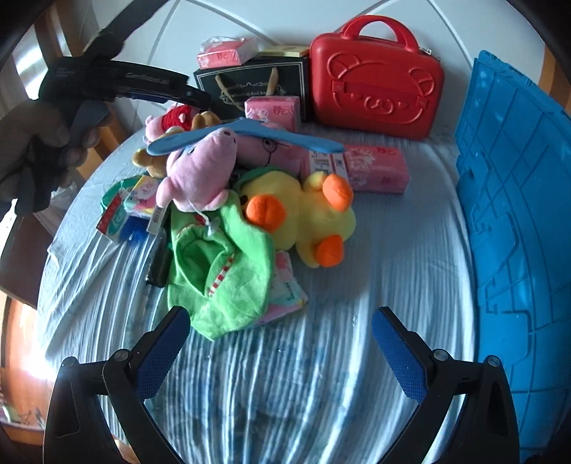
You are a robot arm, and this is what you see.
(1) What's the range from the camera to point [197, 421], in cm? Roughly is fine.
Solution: 20
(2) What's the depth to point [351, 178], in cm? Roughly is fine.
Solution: 34
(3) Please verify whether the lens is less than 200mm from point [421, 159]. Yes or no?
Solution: No.
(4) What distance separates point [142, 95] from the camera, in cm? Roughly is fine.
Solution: 16
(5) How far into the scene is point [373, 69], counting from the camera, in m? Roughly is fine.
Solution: 0.31
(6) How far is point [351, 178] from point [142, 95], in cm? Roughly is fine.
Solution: 32
